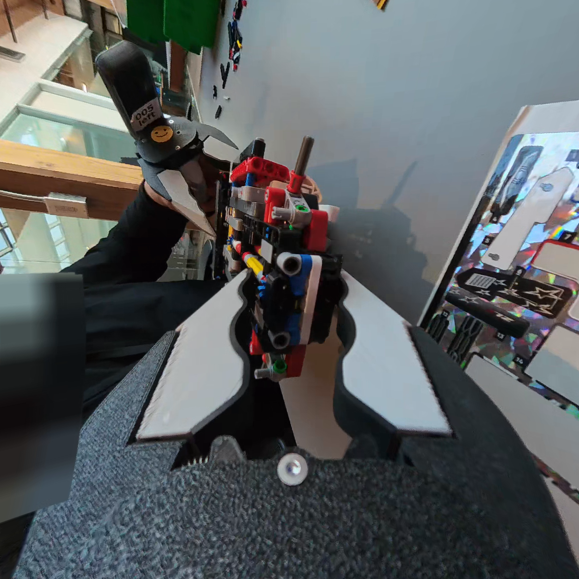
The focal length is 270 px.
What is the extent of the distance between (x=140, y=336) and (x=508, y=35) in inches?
18.74

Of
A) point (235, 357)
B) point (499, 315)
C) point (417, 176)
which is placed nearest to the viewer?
point (235, 357)

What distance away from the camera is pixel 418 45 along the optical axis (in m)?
0.146

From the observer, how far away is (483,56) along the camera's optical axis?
116 millimetres

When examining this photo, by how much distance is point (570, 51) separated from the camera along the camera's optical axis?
0.092 m

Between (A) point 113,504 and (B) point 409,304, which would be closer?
(A) point 113,504

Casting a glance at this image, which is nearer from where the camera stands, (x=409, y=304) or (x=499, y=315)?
(x=499, y=315)

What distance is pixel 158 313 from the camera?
0.451 m

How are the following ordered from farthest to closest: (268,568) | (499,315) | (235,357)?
(499,315), (235,357), (268,568)

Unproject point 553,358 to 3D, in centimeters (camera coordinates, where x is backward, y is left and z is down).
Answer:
(-9.1, -9.3, 2.5)

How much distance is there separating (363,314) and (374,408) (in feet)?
0.133

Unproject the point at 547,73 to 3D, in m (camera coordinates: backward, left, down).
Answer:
(-0.097, -0.093, -0.077)

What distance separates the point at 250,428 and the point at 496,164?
40.2 cm

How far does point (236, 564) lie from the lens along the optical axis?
39 mm

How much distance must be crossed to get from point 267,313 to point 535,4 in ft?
0.505

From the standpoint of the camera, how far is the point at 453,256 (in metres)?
0.124

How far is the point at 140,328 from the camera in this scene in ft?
1.374

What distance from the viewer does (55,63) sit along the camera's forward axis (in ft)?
15.008

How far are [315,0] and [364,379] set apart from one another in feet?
1.066

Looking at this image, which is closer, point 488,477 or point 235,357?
point 488,477

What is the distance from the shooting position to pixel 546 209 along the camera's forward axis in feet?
0.311

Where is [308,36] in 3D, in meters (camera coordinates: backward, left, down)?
(-0.253, -0.018, -0.229)

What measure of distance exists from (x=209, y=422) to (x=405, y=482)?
0.044 meters
